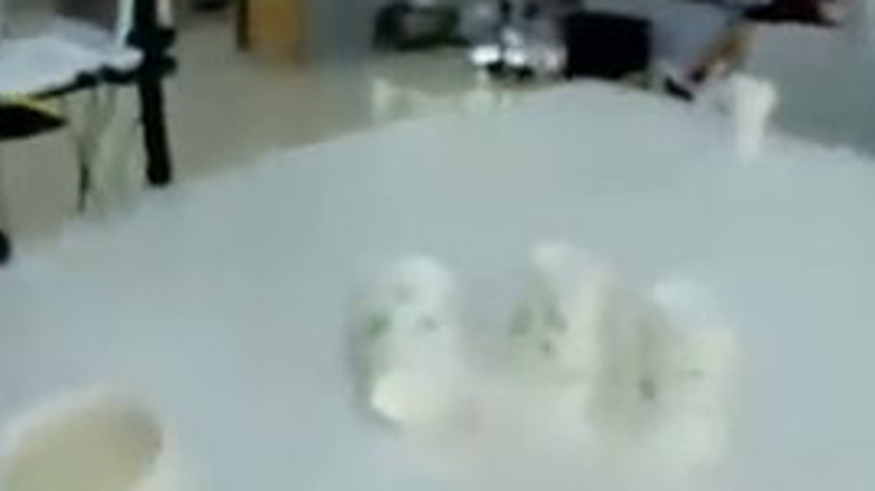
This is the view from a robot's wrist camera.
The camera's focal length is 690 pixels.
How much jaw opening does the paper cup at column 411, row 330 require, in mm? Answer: 61 mm
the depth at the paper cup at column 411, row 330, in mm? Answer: 366 mm
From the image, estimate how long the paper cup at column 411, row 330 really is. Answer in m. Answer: 0.096 m
